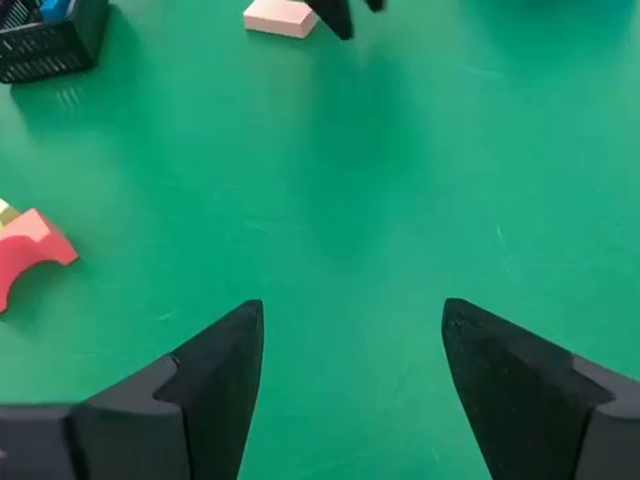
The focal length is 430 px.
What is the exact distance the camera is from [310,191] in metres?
0.274

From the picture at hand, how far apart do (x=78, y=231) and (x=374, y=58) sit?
252mm

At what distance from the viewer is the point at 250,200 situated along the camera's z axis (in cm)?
27.7

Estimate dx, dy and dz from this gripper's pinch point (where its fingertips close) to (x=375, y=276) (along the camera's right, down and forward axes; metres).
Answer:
(0.022, 0.001, 0.127)

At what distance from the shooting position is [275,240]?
10.14 inches

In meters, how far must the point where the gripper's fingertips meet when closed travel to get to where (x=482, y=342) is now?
0.034

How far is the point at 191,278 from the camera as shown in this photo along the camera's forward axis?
25.2 cm

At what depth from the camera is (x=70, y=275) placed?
0.263 meters

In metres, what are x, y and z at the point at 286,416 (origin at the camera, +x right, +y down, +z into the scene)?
(-0.016, 0.084, 0.203)

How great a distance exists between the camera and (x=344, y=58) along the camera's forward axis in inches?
13.48

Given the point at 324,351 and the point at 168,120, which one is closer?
the point at 324,351

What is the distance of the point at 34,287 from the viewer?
0.860ft

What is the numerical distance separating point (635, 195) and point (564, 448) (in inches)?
9.15

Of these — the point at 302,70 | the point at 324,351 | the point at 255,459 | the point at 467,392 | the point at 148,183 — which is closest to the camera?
the point at 467,392

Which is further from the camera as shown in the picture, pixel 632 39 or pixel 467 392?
pixel 632 39

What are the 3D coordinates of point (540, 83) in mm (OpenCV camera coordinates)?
(152, -108, 298)

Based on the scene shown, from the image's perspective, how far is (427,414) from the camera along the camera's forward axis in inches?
7.69

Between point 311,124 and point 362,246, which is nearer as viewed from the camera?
point 362,246

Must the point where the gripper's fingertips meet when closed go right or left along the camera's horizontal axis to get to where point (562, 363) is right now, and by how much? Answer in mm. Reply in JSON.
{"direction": "right", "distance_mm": 31}

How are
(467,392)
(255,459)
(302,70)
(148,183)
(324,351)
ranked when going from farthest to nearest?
(302,70), (148,183), (324,351), (255,459), (467,392)

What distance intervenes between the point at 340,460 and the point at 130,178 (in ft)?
0.760

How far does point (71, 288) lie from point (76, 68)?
224 millimetres

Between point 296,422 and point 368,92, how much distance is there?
0.230m

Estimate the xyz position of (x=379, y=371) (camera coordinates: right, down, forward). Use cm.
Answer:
(2.9, 6.3, 20.8)

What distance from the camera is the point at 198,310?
24.0cm

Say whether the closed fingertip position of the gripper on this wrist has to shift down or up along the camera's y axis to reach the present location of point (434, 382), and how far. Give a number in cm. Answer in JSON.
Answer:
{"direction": "down", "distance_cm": 4.8}

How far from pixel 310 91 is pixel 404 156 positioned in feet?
0.322
